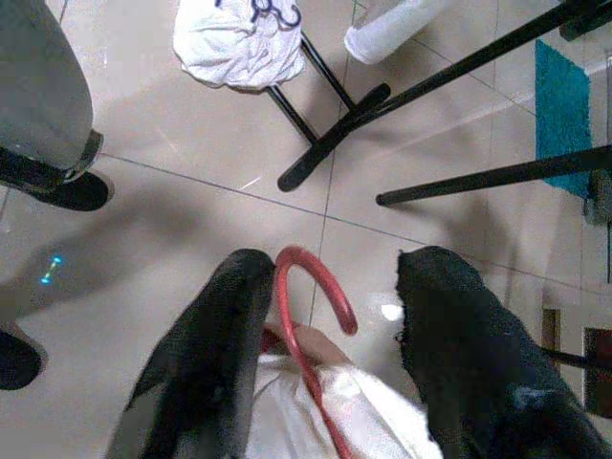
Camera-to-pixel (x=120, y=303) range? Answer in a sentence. The distance from the camera to pixel (x=120, y=303) comes out to 65.4 centimeters.
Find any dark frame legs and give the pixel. (x=401, y=100)
